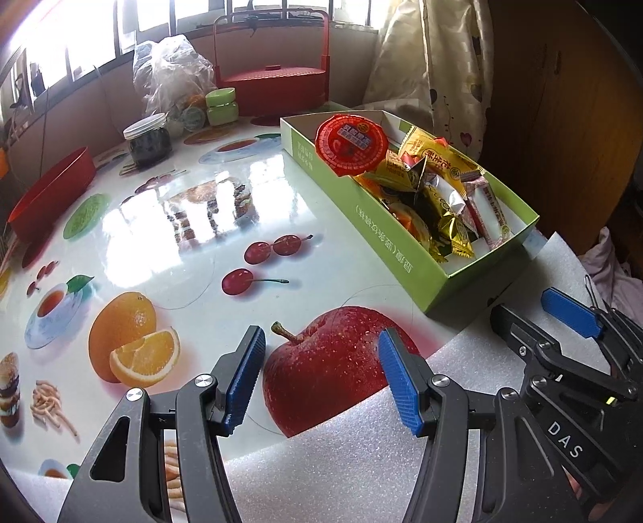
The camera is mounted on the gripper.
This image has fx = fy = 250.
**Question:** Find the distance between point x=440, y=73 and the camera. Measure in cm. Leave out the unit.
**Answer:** 43.1

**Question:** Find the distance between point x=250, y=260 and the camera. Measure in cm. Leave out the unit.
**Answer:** 15.9

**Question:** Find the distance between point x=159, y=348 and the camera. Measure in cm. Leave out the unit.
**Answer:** 11.8

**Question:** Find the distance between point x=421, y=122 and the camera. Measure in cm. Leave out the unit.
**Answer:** 52.4

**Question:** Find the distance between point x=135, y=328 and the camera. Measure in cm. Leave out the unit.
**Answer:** 12.3

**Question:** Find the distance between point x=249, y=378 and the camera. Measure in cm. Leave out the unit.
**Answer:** 9.1

